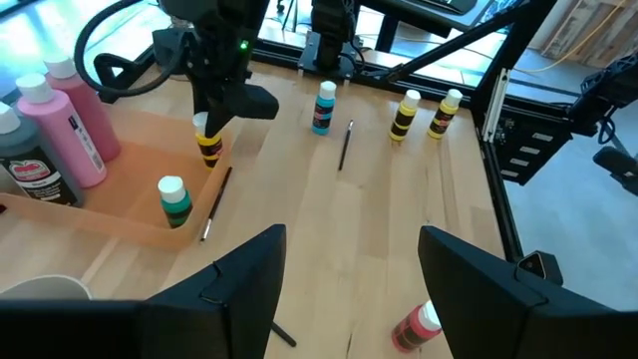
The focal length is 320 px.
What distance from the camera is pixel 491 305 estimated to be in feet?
0.22

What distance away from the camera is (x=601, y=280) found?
59.73 inches

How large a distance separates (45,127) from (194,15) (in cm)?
23.1

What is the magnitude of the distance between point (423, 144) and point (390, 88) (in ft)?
0.58

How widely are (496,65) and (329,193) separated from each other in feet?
1.51

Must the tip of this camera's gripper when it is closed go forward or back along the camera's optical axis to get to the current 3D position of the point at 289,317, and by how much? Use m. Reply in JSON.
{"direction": "forward", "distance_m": 0.285}

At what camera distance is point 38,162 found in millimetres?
361

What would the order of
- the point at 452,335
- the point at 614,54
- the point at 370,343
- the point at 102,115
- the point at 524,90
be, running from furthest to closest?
the point at 614,54 > the point at 524,90 > the point at 102,115 > the point at 370,343 > the point at 452,335

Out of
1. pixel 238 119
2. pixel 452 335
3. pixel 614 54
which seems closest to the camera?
pixel 452 335

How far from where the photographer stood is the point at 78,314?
0.115ft

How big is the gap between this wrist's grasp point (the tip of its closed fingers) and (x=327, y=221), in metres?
0.39

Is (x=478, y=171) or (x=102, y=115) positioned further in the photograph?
(x=478, y=171)

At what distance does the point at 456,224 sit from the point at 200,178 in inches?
16.48

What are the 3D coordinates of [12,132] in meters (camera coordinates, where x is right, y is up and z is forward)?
(-0.325, 0.053, 0.336)

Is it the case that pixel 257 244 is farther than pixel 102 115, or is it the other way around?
pixel 102 115

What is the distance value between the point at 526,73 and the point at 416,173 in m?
2.86

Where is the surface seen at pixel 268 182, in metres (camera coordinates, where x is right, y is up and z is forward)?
(-0.086, 0.000, 0.524)

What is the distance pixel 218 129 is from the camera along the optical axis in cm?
43.8

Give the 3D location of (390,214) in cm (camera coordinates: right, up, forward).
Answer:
(11.0, -5.2, 51.9)

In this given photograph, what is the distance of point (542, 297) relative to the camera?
0.199ft

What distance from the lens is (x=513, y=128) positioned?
762 mm

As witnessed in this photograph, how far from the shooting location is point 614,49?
2.90 metres

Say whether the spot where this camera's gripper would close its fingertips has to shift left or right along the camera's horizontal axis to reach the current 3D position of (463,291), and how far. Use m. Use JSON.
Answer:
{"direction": "right", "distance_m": 0.024}

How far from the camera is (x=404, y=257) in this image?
0.47 metres

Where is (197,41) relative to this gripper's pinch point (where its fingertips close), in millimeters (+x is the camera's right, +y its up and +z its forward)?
(-145, 173, 240)
